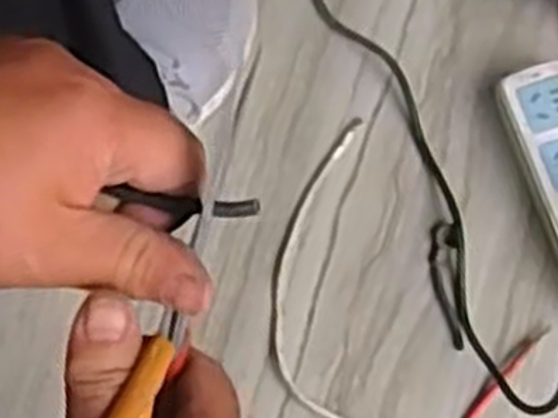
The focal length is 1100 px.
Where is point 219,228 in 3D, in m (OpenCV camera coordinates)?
(-0.041, 0.014, 0.758)

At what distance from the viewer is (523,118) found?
729mm

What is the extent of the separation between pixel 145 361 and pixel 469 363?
0.428m

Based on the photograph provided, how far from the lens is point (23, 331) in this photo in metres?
0.729

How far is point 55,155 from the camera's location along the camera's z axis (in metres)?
0.315

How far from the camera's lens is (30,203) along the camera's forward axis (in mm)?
313

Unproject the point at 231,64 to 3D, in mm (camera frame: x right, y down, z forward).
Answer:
(-32, -99, 761)

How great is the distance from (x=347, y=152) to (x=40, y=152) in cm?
45.9

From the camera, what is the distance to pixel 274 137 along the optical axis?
0.765 metres

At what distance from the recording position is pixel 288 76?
2.542ft

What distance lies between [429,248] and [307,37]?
17.3 cm

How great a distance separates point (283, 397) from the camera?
0.718m

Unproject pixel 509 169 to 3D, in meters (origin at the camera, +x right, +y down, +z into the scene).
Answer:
(0.159, -0.027, 0.757)

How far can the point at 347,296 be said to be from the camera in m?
0.732

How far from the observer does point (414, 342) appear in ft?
2.376

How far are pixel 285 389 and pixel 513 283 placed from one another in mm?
169

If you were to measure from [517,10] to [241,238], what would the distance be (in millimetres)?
254

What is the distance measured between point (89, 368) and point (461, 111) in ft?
1.605
